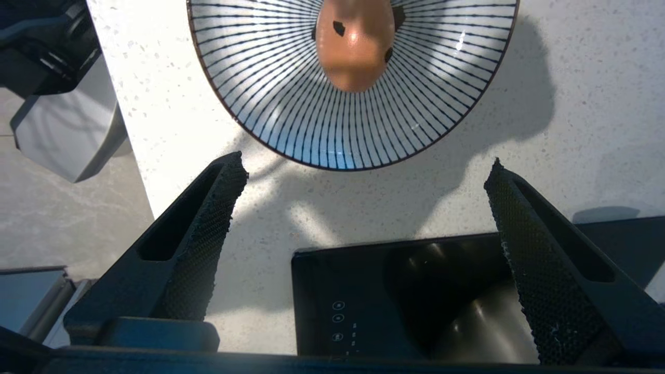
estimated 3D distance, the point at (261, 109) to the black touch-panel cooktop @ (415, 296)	24.1 cm.
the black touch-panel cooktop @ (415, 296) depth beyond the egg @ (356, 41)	16.6 cm.
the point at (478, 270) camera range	33.4 cm.
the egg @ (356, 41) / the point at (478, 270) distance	26.2 cm.
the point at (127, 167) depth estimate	103.1 cm.
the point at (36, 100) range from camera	72.2 cm.
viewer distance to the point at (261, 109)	21.5 cm.
